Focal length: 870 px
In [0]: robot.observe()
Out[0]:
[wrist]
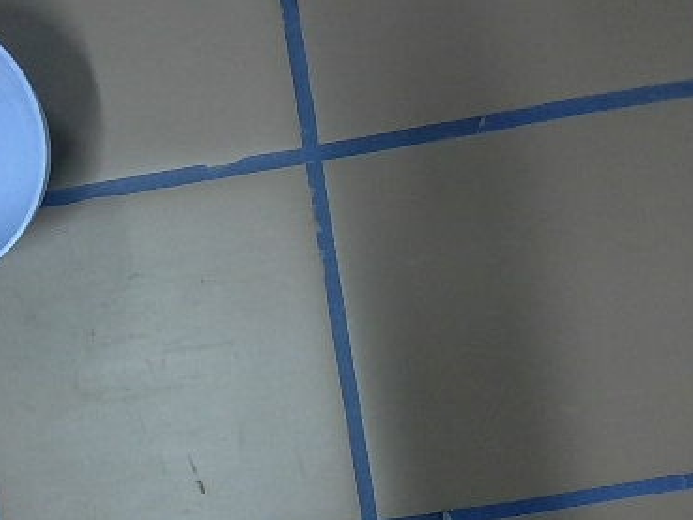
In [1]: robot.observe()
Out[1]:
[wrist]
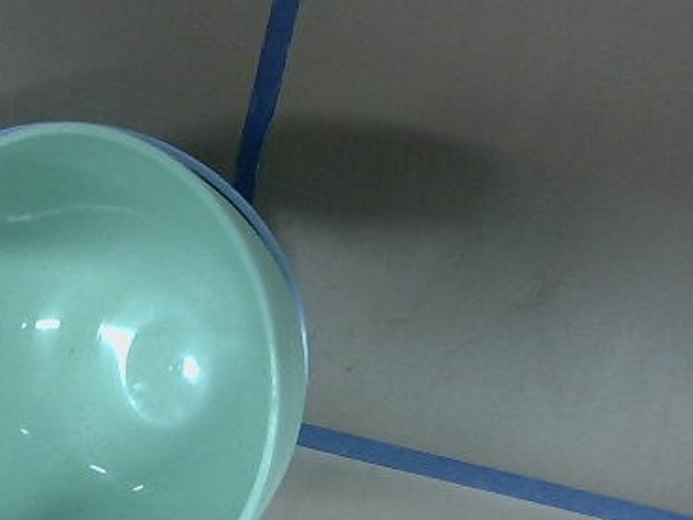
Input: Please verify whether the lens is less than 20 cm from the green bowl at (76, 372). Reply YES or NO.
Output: NO
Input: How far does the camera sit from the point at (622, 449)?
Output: About 36.1 cm
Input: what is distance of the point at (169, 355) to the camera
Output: About 33.3 cm
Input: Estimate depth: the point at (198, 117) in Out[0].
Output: About 51.7 cm
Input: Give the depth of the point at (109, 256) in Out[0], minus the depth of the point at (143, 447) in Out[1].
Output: 19.7 cm
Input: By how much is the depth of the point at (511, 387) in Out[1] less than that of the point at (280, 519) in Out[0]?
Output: 19.1 cm
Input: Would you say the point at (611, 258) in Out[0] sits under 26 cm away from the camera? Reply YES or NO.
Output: NO
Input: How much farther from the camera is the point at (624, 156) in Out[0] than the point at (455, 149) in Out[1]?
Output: 19.4 cm
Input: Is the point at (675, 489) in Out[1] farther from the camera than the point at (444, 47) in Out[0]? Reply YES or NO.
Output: NO
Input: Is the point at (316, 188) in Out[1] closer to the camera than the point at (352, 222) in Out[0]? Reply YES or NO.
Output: YES
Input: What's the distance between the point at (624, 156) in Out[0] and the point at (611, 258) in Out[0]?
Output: About 6.0 cm
